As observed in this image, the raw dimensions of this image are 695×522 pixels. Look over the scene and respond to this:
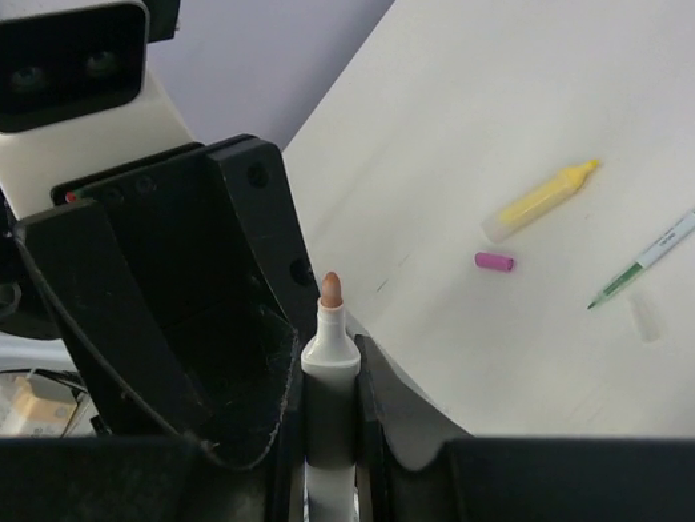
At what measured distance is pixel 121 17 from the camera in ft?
0.408

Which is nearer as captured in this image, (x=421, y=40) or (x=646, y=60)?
(x=646, y=60)

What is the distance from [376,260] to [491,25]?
27.6 cm

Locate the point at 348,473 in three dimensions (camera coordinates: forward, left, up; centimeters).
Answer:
(11.8, 0.0, -4.9)

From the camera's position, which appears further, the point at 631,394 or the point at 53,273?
the point at 631,394

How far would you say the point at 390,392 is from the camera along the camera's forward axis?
100mm

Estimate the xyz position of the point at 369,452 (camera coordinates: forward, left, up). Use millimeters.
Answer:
(75, -3, -28)

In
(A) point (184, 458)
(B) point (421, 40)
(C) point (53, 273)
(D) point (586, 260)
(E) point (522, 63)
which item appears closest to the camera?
(A) point (184, 458)

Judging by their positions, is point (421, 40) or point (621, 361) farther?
point (421, 40)

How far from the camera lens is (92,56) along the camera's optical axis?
0.130m

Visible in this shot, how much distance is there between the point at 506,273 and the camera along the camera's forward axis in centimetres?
43.5

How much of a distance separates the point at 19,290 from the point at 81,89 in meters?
0.147

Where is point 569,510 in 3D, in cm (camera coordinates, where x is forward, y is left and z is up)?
(3.1, -1.3, -1.5)

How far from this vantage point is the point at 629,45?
0.448 metres

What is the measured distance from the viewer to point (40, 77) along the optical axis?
0.412 feet

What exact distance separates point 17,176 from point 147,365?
6.3cm

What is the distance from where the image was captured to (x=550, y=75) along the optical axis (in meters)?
0.485

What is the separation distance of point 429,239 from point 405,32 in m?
0.292

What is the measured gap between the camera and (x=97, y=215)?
0.132m

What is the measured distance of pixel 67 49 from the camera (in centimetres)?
12.3

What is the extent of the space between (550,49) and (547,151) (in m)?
0.112

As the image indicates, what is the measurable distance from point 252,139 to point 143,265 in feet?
0.172

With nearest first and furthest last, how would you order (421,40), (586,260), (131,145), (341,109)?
(131,145) < (586,260) < (421,40) < (341,109)
